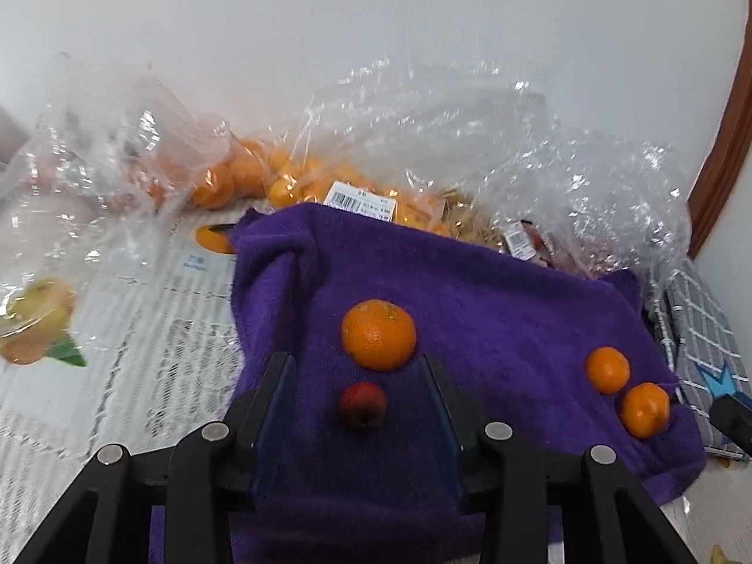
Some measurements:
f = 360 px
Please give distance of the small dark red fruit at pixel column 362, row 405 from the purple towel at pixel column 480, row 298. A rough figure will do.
16 centimeters.

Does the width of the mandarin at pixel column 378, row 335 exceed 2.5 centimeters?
Yes.

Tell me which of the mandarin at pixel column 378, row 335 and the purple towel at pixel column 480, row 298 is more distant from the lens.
The purple towel.

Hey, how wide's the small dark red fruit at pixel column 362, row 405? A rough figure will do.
2 centimeters.

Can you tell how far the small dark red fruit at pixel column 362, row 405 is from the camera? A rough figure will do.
16 centimeters.

